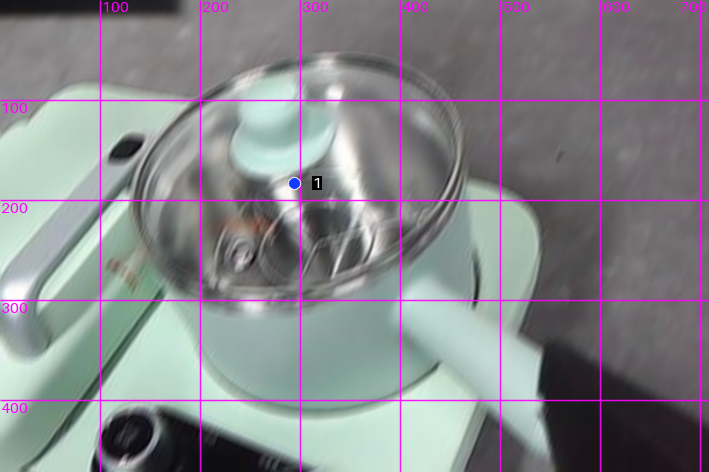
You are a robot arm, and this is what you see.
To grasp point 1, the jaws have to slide right.
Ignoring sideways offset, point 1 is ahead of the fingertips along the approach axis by 258 mm.
